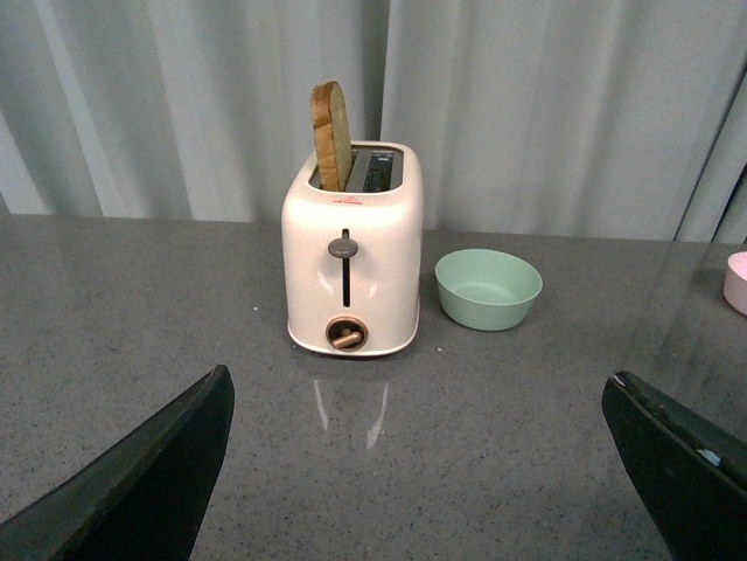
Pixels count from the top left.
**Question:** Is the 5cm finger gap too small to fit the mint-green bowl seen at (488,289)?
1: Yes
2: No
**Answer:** 1

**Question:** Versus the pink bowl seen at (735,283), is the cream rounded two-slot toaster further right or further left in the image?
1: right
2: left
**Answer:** 2

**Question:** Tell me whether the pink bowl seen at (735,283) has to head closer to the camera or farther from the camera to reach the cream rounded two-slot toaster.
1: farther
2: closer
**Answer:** 2

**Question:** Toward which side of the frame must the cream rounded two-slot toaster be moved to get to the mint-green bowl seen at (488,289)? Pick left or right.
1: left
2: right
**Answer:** 2

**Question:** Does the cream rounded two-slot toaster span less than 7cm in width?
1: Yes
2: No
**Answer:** 2

